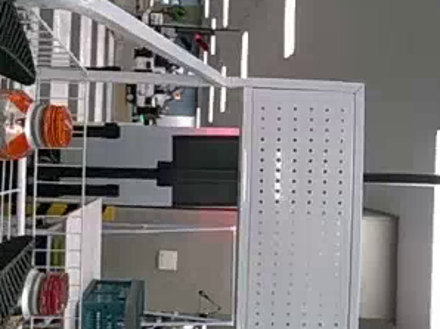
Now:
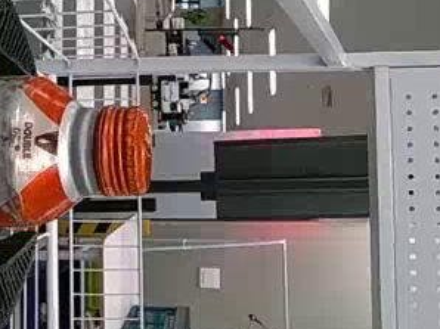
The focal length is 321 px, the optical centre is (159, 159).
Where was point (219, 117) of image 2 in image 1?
[193, 113]
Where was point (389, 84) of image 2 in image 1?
[251, 98]
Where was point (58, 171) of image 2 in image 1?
[25, 135]
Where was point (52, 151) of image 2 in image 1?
[22, 126]
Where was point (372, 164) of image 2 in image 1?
[240, 151]
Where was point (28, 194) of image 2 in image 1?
[11, 144]
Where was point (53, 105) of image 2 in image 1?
[24, 104]
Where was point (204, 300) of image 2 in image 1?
[162, 280]
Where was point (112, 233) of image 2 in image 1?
[76, 211]
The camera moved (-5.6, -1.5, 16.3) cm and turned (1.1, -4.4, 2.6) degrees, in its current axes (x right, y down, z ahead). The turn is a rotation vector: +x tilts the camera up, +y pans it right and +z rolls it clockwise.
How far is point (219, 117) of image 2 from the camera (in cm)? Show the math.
Same point in image 1: (193, 113)
Lens distortion: small
Without the rotation = (193, 113) rotated by (-1.1, 4.4, -2.6) degrees = (216, 117)
Disparity in x = 216 - 219 = -3 px, too small to triangulate
Depth ~ 826.9 cm
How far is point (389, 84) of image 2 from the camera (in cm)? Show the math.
Same point in image 1: (251, 98)
Lens distortion: small
Without the rotation = (251, 98) rotated by (-1.1, 4.4, -2.6) degrees = (275, 98)
Disparity in x = 275 - 389 = -114 px
Pixels from centre = 275 - 159 = 116 px
Depth = (focal length * move right - pixels from centre * move ahead) / disparity = (321 * (-5.6) - 116 * 16.3) / (-114) = (-1797.6 - 1890.8) / (-114) = -3688.4 / (-114) = 32.4 cm
